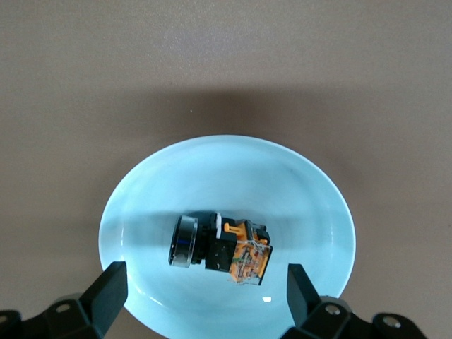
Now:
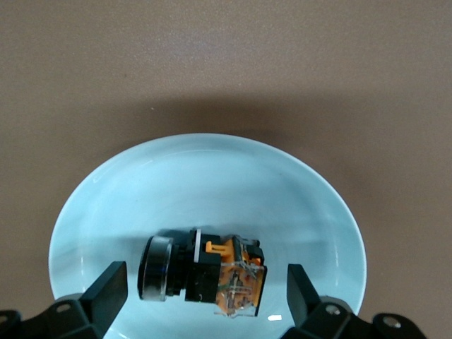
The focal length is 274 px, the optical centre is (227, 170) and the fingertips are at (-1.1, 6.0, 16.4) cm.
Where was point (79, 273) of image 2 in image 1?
[119, 244]
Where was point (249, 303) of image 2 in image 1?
[255, 274]
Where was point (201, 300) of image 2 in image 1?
[218, 269]
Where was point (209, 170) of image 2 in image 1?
[229, 163]
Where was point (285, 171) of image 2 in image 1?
[293, 167]
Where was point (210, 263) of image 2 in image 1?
[228, 240]
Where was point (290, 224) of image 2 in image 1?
[294, 211]
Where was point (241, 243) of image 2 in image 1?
[251, 226]
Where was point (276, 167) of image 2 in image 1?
[285, 162]
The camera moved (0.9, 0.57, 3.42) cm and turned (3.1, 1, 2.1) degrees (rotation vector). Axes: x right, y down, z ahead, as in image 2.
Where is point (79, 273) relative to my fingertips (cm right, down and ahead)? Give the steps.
Match in image 1: (119, 244)
Lens distortion: small
With the camera's turn undone = (119, 244) rotated by (-3.1, -1, -2.1) degrees = (115, 265)
Disparity in x = 115 - 79 = 36 px
Pixels from centre = 115 - 227 = -112 px
Depth = (focal length * move right - pixels from centre * move ahead) / disparity = (274 * 0.9 - (-112) * 3.42) / 36 = (246.6 - (-383.04)) / 36 = 629.64 / 36 = 17.5 cm
Right of the camera ~ -9.6 cm
Down from the camera ~ 6.7 cm
From the fingertips = (right, down, depth) - fingertips = (-9.6, 6.7, 17.5) - (-1.1, 6.0, 16.4) = (-8.5, 0.7, 1.1) cm
If I closed now, would that point be between the fingertips? no
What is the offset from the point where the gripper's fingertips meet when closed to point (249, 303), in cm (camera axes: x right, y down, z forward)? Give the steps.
Match in image 1: (255, 274)
Lens distortion: small, but the parallax is too slight for a reliable depth
Estimated depth ~ 15.2 cm
Right of the camera = (x - centre x) * depth / focal length = (249 - 227) * 15.2 / 274 = 1.2 cm
Down from the camera = (y - centre y) * depth / focal length = (303 - 170) * 15.2 / 274 = 7.4 cm
From the fingertips = (right, down, depth) - fingertips = (1.2, 7.4, 15.2) - (-1.1, 6.0, 16.4) = (2.3, 1.4, -1.2) cm
If I closed now, would that point be between the fingertips? maybe
